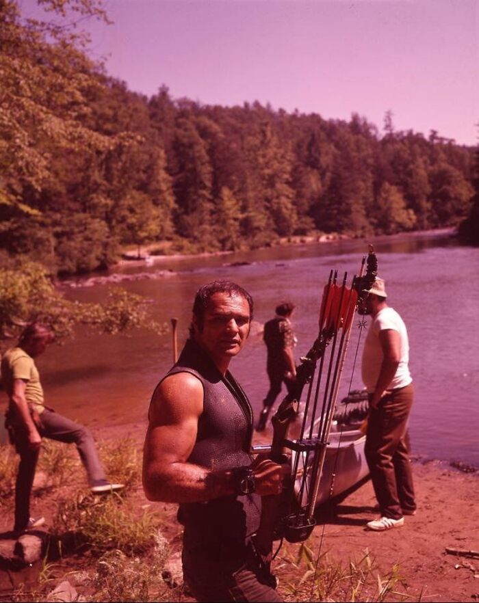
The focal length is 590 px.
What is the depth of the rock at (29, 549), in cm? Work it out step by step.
Opposite edges: (29, 532), (29, 565)
Physical size ≈ 25.4 cm
Apparent size = 565 - 532 = 33 px
Depth = focal length * physical size / apparent size = 590 * 25.4 / 33 = 454.1 cm
